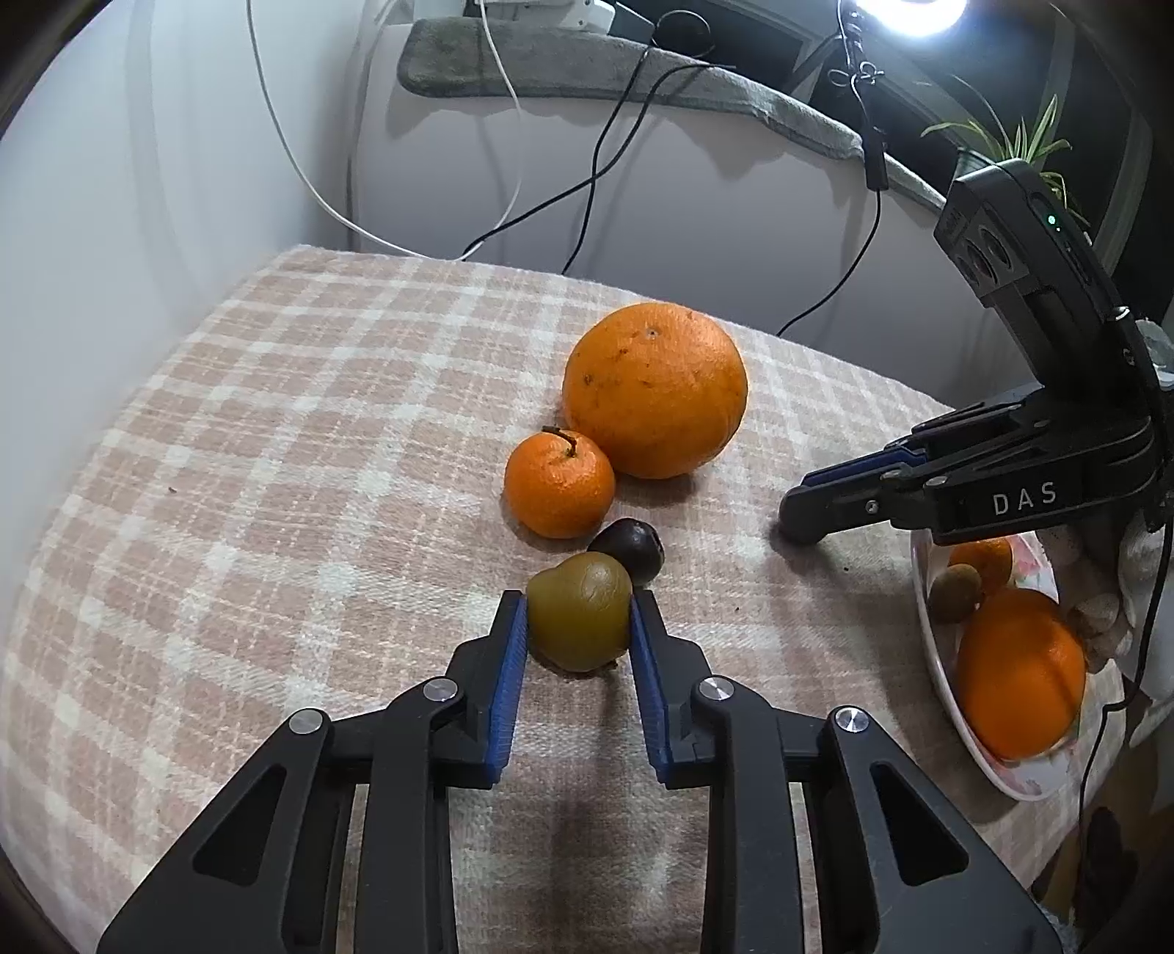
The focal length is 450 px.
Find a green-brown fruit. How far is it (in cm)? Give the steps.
Location: (577, 604)
Opposite edges: (527, 612), (629, 612)
Apparent span = 629 − 527 = 102 px
True span ≈ 2.7 cm
Depth = focal length × true span / apparent span = 450 × 2.7 / 102 = 11.9 cm
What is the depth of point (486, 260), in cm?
41.4
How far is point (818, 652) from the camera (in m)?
0.145
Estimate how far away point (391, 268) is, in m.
0.251
